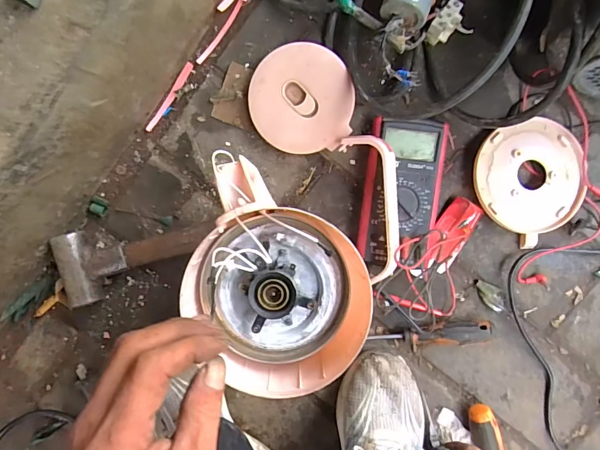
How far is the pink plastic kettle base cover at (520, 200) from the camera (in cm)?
48.6
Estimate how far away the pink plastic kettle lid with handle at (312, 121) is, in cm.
47.0
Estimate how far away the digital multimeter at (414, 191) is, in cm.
48.0
